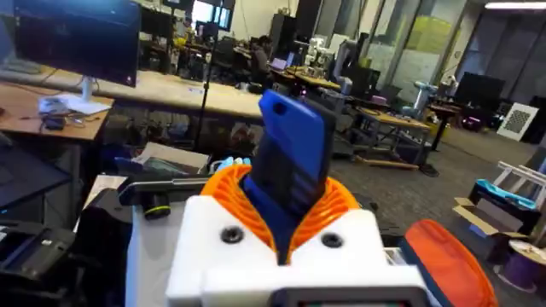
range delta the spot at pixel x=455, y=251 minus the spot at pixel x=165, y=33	-3.4 metres
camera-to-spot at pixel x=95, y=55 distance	1.4 metres
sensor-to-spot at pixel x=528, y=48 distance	6.2 metres
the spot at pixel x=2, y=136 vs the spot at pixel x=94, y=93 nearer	The spot at pixel x=2, y=136
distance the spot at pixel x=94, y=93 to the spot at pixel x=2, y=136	1.1 metres
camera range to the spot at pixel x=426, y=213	3.1 metres
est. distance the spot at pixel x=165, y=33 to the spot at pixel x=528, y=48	6.8 metres
